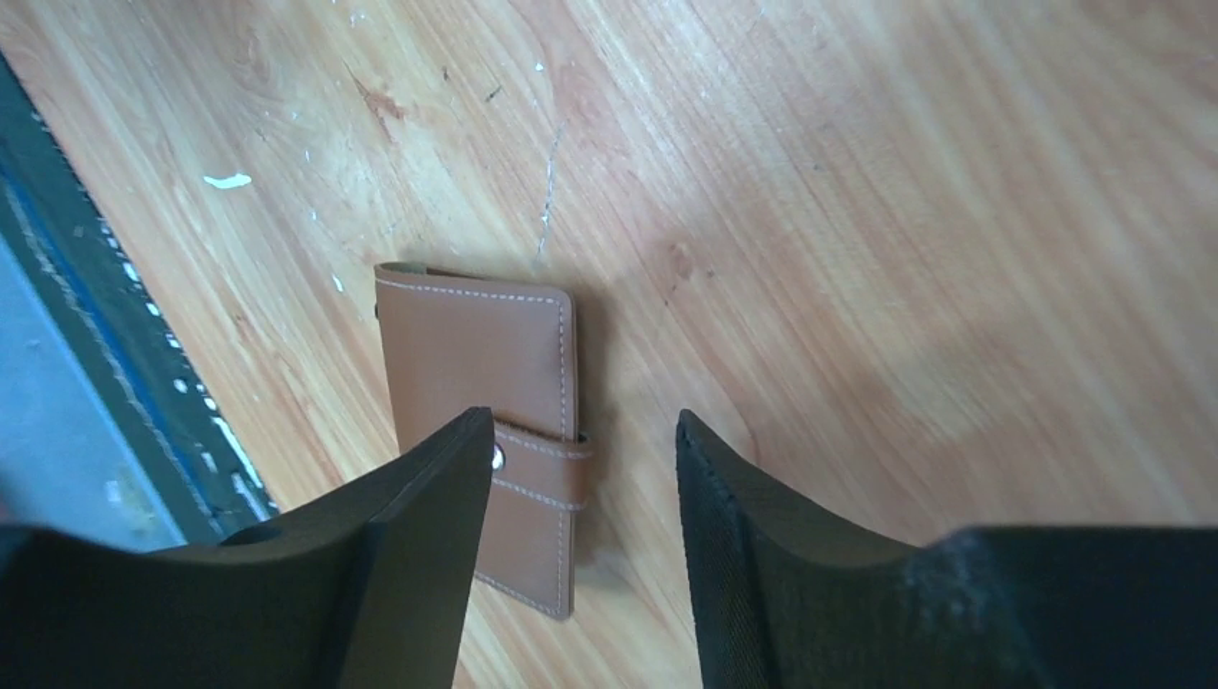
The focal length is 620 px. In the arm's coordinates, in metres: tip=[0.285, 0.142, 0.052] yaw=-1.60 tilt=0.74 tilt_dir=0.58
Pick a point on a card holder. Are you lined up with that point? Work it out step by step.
Card holder: pixel (476, 333)
Where the gripper would land if it went straight down: (634, 382)
Gap right in the image: about -0.045 m
Gap up in the image: about 0.011 m
Image right, in the arm's axes = (cos(yaw), sin(yaw)) = (cos(-1.60), sin(-1.60)) = (-0.029, -1.000)
Image up, in the arm's axes = (-sin(yaw), cos(yaw)) = (1.000, -0.029)
Move = gap right * image right + gap up * image up = -0.045 * (-0.029, -1.000) + 0.011 * (1.000, -0.029) = (0.012, 0.045) m
Target = tip + move = (0.285, 0.142) + (0.012, 0.045) = (0.297, 0.187) m
Length of the move = sqrt(0.012^2 + 0.045^2) = 0.047 m
Lined up (within 0.02 m)? 0.047 >= 0.02, so no
